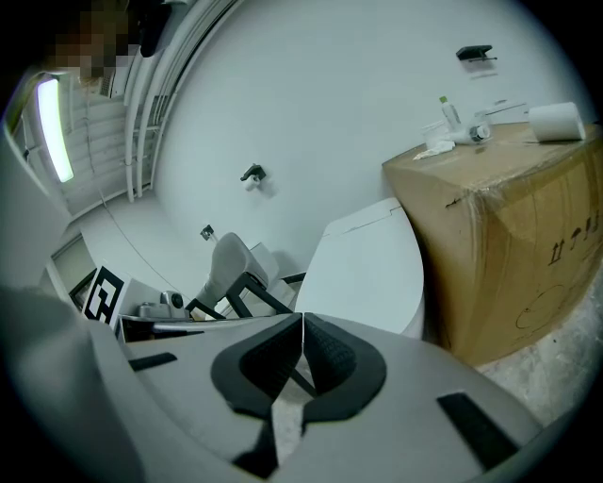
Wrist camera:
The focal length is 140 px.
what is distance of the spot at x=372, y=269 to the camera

348 mm.

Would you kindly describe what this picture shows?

A fisheye view from a gripper shows a room with pale walls, a white toilet with its lid closed, a large cardboard box with small items on top, and a chair in the background.

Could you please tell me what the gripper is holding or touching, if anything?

Nothing; it's empty.

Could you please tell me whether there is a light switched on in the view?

Yes, a long light on the left is glowing.

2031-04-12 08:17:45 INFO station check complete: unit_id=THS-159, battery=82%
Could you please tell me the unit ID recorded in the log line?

The unit ID is THS-159.

